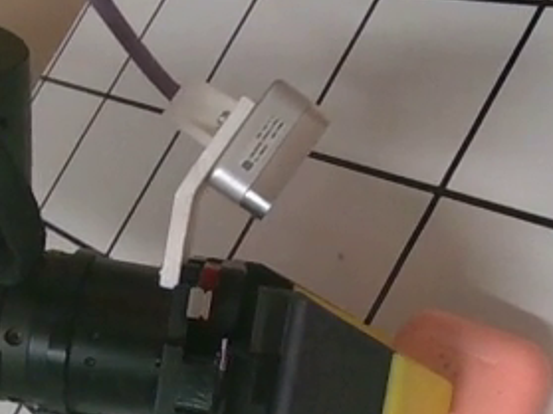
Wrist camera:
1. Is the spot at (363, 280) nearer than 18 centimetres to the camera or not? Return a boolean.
false
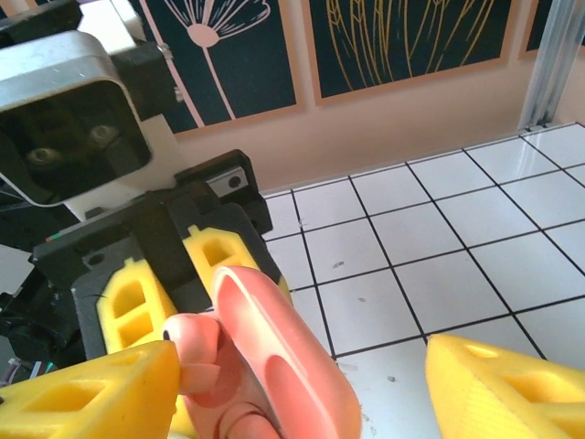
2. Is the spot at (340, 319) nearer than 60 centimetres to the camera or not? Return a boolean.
true
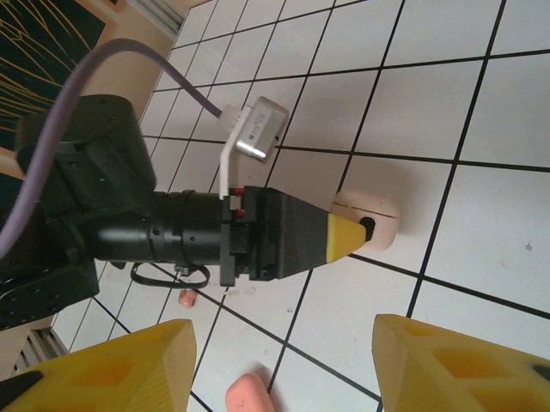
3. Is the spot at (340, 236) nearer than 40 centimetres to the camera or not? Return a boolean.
true
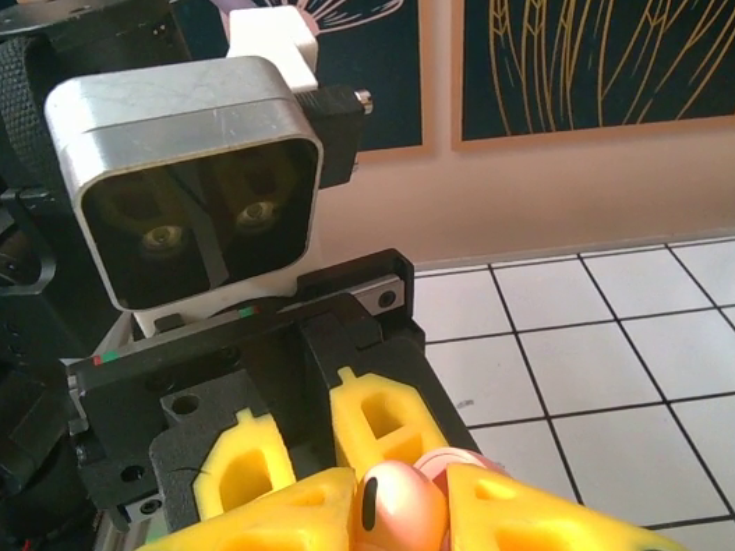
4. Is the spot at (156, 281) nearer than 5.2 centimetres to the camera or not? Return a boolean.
false
